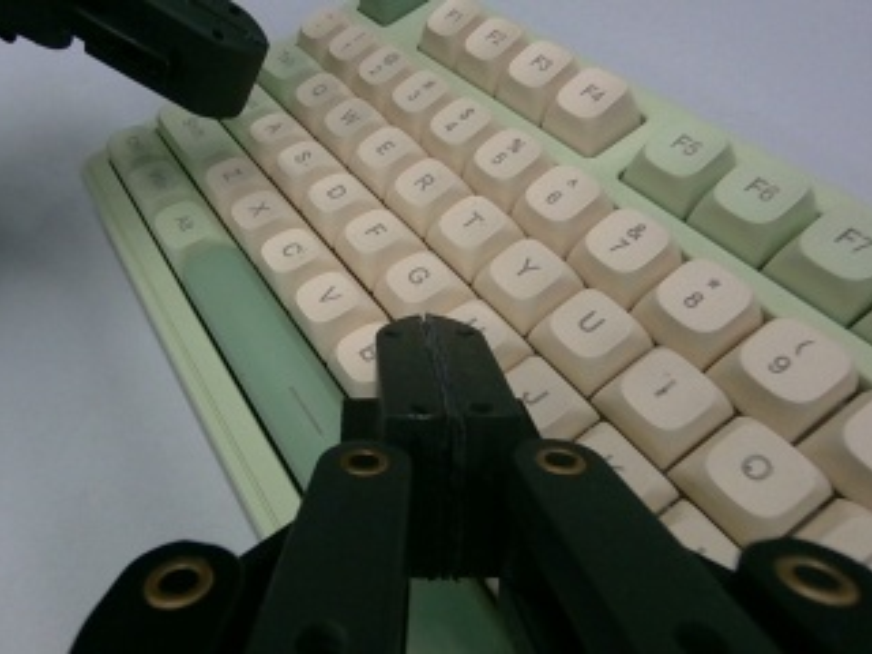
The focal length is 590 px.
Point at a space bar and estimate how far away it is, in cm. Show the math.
Location: (290, 388)
Endpoints: (234, 377), (300, 338)
Span in pixels = √((300 - 234)² + (377 - 338)²) = 77 px
Real span ≈ 1.7 cm
Depth = focal length · real span / span in pixels = 590 · 1.7 / 77 = 13.0 cm
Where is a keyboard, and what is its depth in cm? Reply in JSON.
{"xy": [448, 173], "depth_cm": 15.0}
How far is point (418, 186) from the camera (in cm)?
15.1
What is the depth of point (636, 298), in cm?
12.1
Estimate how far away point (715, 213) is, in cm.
12.4
